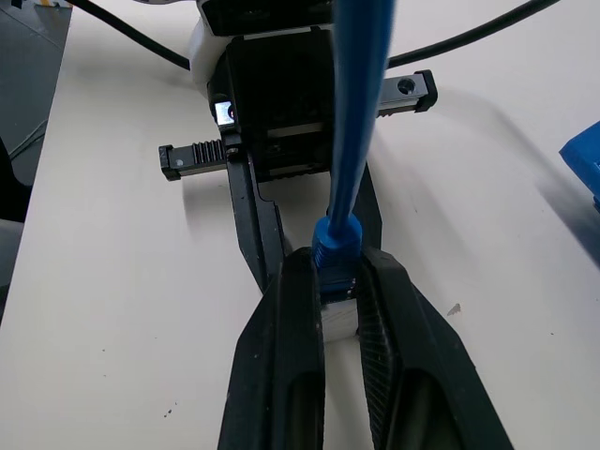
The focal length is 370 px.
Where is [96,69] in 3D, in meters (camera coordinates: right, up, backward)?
(-0.116, 0.090, -0.214)

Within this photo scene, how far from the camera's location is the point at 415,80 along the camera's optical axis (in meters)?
0.129

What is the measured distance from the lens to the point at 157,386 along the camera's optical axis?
0.127m

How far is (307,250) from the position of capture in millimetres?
89

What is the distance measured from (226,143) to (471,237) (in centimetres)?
10.5

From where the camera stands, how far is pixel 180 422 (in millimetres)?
120

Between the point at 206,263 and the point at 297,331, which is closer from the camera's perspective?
the point at 297,331

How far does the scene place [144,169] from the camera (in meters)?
0.176

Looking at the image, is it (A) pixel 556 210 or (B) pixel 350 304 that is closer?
(B) pixel 350 304

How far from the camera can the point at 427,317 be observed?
0.226ft

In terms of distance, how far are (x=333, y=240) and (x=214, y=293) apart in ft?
0.235

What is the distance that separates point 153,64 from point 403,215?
0.539ft

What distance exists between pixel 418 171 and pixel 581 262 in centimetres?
7.4

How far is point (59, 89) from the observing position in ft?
0.685

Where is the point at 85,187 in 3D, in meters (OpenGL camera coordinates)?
(-0.099, 0.017, -0.173)

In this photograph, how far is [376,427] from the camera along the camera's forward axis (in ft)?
0.234

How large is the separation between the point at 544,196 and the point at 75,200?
21.1 centimetres

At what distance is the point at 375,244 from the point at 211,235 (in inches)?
2.77

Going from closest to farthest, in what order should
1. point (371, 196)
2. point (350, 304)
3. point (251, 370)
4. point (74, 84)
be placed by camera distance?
point (251, 370) → point (350, 304) → point (371, 196) → point (74, 84)

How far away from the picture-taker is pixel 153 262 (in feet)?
0.495

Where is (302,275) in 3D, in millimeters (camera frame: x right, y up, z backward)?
(1, -11, -78)

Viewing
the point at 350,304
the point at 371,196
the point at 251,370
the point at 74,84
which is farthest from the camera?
the point at 74,84
